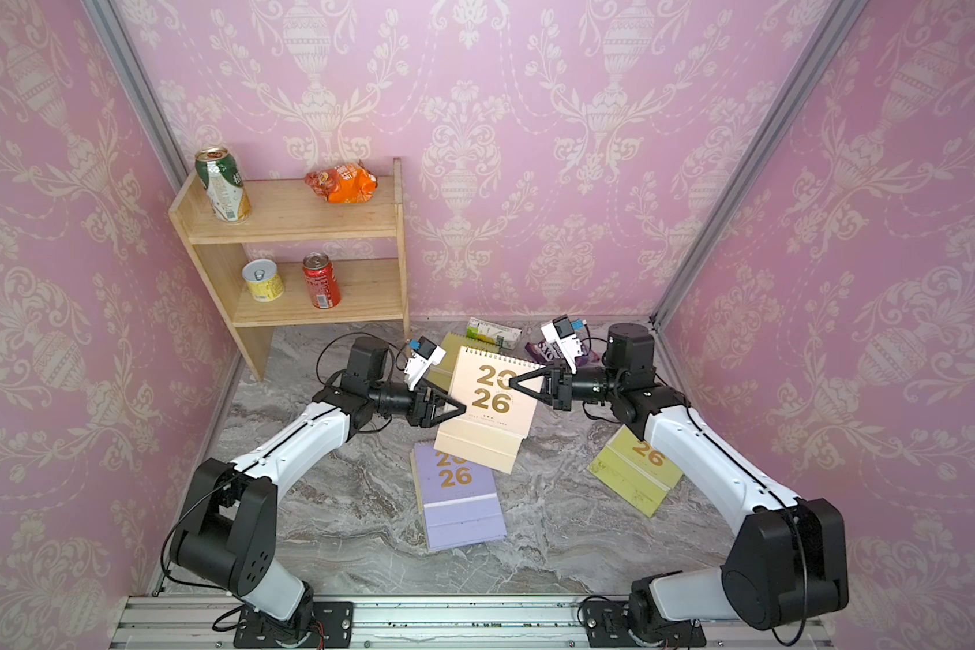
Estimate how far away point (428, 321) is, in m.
1.244
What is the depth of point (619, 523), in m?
0.866
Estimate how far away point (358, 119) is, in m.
0.844
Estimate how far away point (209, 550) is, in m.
0.454
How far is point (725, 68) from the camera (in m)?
0.772
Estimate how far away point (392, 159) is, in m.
0.844
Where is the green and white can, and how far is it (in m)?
(217, 170), 0.712 m
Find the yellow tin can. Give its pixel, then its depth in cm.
(262, 277), 93.8 cm
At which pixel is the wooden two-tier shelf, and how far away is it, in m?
(280, 212), 0.821 m
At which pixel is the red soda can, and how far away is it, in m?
(322, 279), 0.883 m
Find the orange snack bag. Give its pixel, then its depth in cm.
(354, 183), 78.2 cm
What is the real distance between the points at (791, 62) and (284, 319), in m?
1.078
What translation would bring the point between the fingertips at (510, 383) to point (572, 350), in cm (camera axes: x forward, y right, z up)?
-4.1, 9.5, 5.5
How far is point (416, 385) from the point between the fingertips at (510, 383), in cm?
16.2
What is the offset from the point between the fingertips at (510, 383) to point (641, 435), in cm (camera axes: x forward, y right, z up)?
-13.6, 16.2, -6.7
